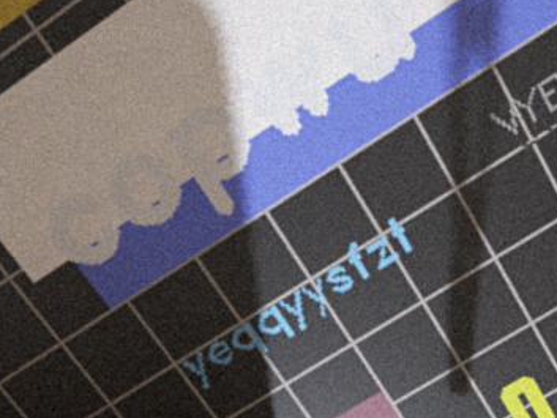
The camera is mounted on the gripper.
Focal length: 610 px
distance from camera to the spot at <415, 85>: 0.156 m.
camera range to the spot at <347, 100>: 0.156 m.
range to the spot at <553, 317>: 0.168 m.
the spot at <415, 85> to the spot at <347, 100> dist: 0.017 m.
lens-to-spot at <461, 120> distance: 0.158 m.
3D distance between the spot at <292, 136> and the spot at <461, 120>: 0.043 m.
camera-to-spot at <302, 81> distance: 0.154 m.
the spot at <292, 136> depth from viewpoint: 0.156 m.
